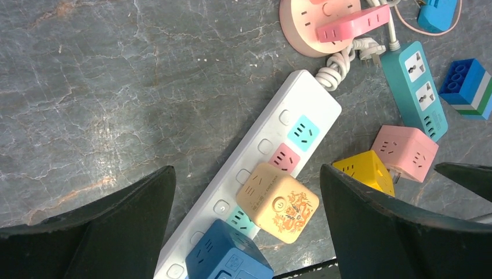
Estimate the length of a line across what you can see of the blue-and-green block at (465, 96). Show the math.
True size ≈ 10.1 cm
Opposite edges: (465, 59), (465, 117)
Apparent size = 117 − 59 = 58 px
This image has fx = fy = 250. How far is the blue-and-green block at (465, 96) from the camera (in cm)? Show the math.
Distance from the camera = focal length × true size ÷ apparent size = 250 × 10.1 ÷ 58 = 43.5 cm
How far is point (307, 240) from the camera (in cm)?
36.4
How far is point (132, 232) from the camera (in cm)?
9.5
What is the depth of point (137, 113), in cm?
26.3
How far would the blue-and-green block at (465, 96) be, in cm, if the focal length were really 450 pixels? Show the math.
Distance from the camera = focal length × true size ÷ apparent size = 450 × 10.1 ÷ 58 = 78.4 cm
